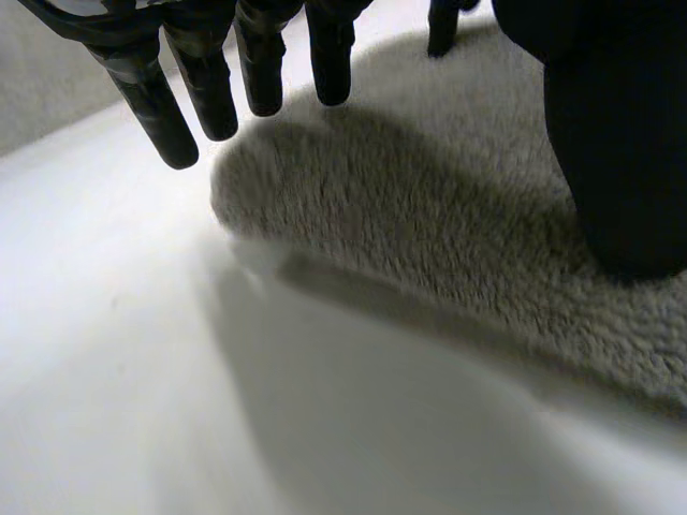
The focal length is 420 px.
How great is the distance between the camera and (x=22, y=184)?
409mm

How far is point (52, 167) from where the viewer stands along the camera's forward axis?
0.426 meters

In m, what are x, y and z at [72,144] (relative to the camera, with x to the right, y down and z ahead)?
(-0.313, -0.135, 0.481)

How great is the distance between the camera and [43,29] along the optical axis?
539 millimetres

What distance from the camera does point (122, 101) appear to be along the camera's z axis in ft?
1.979

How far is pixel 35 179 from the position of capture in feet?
1.347

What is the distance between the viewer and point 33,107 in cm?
57.0

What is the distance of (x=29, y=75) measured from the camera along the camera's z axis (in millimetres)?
551

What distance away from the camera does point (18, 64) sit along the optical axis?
21.34 inches

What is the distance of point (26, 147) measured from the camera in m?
0.564
